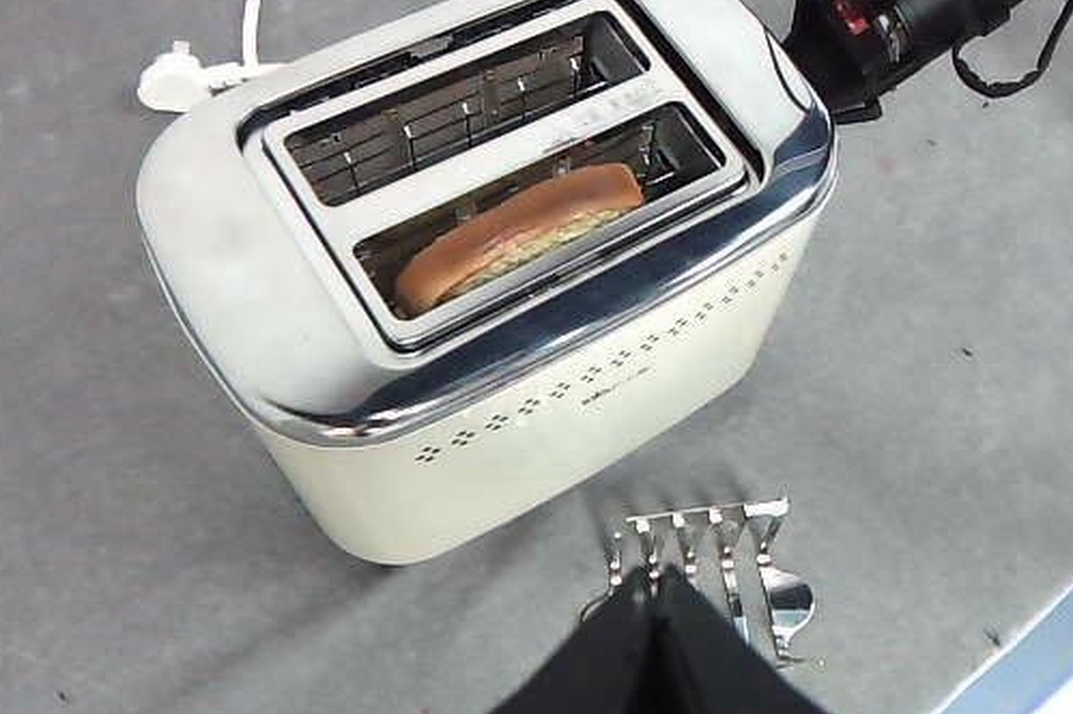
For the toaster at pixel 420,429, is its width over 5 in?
yes
